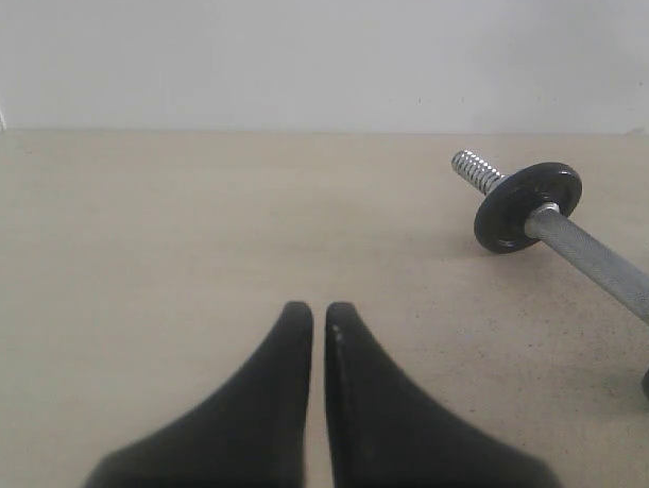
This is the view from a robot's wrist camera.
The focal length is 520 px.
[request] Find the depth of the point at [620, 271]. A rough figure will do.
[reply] 14 inches
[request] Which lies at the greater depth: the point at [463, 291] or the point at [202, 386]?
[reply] the point at [463, 291]
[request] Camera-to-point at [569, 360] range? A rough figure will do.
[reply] 14 inches
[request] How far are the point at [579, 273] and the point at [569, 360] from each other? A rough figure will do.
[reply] 4 inches
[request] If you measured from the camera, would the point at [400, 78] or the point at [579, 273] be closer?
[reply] the point at [579, 273]
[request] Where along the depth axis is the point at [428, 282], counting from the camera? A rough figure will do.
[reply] 17 inches
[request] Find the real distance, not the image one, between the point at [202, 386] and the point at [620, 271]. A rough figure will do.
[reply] 11 inches
